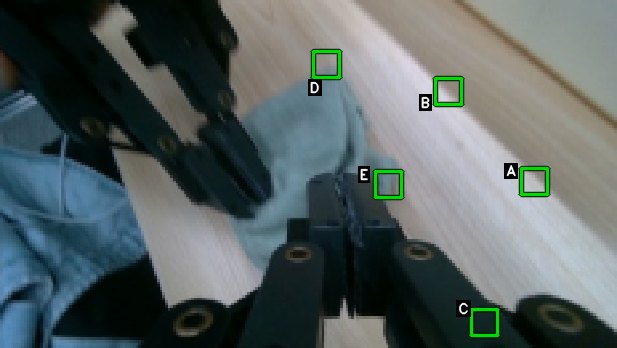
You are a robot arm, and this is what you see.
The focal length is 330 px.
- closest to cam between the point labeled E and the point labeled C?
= point labeled C
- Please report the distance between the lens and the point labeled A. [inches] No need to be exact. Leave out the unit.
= 6
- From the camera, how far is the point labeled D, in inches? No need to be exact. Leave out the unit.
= 8
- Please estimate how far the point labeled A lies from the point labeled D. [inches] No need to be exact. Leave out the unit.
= 5
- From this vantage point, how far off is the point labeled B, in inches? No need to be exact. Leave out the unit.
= 7
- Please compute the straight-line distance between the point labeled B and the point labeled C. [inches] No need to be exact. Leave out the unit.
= 6
